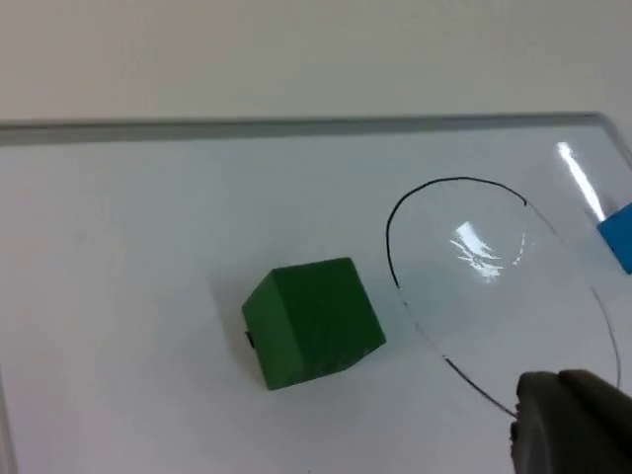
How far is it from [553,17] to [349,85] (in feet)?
1.17

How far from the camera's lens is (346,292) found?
309 mm

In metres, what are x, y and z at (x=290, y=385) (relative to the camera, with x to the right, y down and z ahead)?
(-0.016, 0.075, 0.331)

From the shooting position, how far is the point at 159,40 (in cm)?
42.9

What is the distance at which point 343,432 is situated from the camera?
12.99 inches

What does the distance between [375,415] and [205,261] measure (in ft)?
0.43

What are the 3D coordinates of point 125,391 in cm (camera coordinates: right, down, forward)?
(-9.4, 6.9, 29.4)

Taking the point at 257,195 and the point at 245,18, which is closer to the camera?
the point at 257,195

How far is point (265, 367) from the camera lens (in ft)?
1.05

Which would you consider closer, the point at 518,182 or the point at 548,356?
the point at 548,356

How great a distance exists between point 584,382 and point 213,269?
262mm

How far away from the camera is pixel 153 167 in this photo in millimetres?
367

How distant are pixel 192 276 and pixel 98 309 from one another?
0.05m

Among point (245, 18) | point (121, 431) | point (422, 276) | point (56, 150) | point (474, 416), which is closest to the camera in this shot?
point (121, 431)

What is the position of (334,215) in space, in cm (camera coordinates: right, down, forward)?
(1.0, -2.2, 40.6)

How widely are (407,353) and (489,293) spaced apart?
0.09 m

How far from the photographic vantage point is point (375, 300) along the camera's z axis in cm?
38.4

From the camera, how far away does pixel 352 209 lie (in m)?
0.42

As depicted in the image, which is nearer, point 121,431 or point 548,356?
point 121,431

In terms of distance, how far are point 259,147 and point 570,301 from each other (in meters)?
0.26

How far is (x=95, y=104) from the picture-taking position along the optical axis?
378mm

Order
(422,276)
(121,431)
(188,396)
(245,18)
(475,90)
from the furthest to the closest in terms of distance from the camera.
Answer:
(475,90) > (245,18) > (422,276) > (188,396) > (121,431)

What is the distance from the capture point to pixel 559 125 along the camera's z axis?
58.1 centimetres
